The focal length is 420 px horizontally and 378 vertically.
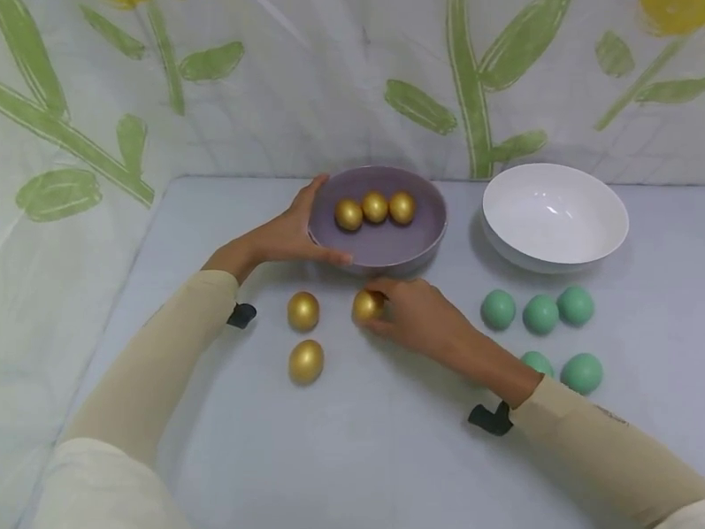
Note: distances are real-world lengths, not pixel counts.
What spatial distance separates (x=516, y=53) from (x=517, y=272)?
0.328m

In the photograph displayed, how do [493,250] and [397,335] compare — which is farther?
[493,250]

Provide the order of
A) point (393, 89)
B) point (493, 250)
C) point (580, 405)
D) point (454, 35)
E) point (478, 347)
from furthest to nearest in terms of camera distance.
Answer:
1. point (493, 250)
2. point (393, 89)
3. point (454, 35)
4. point (478, 347)
5. point (580, 405)

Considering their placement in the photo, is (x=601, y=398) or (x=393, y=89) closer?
(x=601, y=398)

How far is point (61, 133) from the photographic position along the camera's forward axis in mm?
516

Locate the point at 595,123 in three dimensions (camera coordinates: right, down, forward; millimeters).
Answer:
(350, -227, 572)

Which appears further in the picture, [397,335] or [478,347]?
[397,335]

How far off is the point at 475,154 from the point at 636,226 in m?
0.281

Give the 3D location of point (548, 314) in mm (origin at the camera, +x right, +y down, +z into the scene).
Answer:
(261, 73, 538)

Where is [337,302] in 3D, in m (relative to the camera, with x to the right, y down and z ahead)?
(-0.021, 0.060, 0.602)

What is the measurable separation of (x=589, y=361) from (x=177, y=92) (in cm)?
65.8

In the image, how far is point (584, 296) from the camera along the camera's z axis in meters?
0.550

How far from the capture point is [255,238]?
0.541 m

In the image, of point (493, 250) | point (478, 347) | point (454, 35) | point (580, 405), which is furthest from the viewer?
point (493, 250)

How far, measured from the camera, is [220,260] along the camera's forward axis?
0.515 meters

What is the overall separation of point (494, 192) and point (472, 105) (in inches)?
5.44

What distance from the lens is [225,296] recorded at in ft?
1.590

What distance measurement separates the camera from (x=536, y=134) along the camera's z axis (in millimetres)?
590

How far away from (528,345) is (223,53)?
57.2cm

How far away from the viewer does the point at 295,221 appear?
56.7 cm

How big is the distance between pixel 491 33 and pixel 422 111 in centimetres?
14.6

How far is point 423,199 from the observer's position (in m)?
0.645

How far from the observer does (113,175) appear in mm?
609
